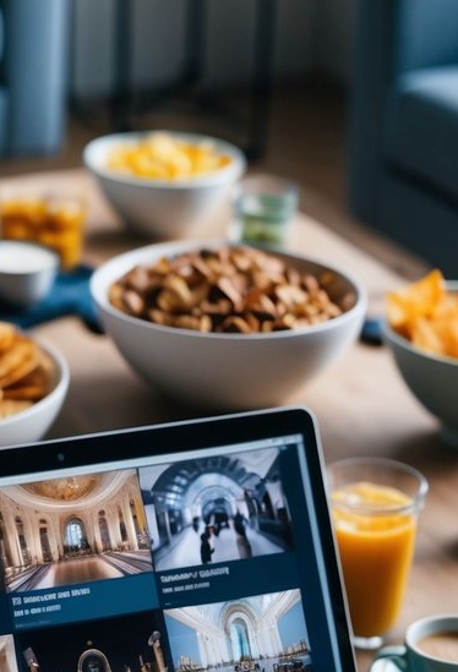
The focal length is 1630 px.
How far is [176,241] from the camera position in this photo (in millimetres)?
2205

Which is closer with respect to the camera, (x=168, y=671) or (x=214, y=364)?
(x=168, y=671)

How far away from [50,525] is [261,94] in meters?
3.44

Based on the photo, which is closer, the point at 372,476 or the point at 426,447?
the point at 372,476

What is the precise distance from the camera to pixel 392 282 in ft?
6.88

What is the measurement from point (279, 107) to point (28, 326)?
10.2ft

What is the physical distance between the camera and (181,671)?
3.42ft

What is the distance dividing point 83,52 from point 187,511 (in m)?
3.83

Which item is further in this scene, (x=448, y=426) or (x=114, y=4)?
(x=114, y=4)

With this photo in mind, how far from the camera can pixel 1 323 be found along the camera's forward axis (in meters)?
1.71

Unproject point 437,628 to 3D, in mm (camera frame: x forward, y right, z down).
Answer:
(1263, 163, 228)

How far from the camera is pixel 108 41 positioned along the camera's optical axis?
4.81 metres

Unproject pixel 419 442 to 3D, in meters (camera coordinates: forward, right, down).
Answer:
(1.69, 0.20, 0.11)

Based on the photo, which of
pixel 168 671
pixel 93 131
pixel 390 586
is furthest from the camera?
pixel 93 131

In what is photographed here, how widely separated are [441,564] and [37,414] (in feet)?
1.32

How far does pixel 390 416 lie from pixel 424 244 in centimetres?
156

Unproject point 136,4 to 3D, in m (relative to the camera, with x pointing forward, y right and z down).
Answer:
(4.80, -0.27, -0.95)

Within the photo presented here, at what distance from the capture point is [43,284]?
194 centimetres

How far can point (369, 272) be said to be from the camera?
213cm

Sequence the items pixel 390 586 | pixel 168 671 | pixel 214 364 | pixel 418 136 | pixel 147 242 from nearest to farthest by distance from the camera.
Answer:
pixel 168 671 → pixel 390 586 → pixel 214 364 → pixel 147 242 → pixel 418 136

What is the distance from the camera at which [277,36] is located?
5.09m

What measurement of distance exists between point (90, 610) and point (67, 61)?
12.7 feet

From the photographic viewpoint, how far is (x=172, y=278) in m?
1.69
